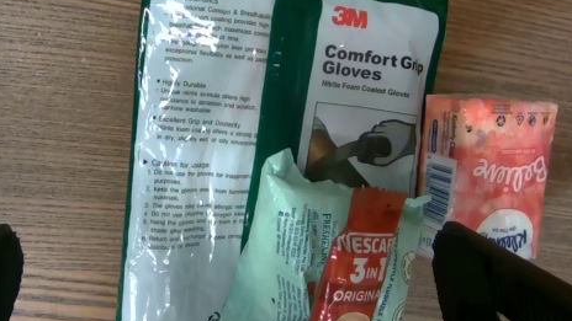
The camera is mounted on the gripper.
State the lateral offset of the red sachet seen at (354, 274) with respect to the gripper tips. Right: 1.6 in
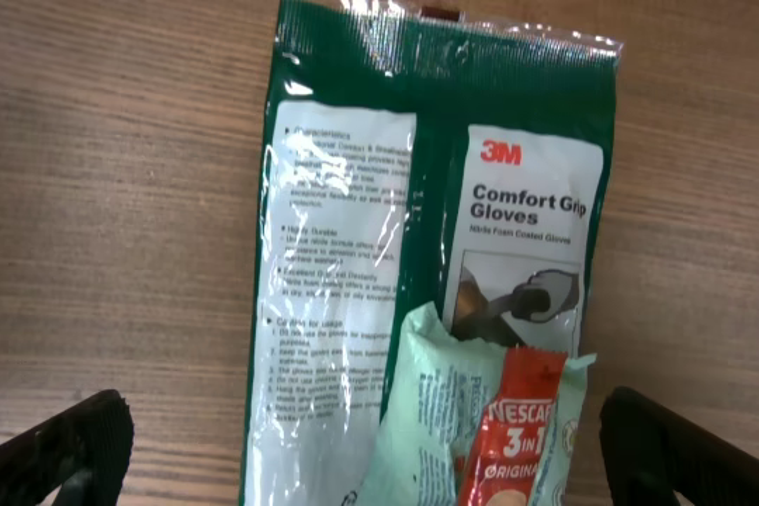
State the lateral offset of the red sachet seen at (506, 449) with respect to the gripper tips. Right: 1.6 in
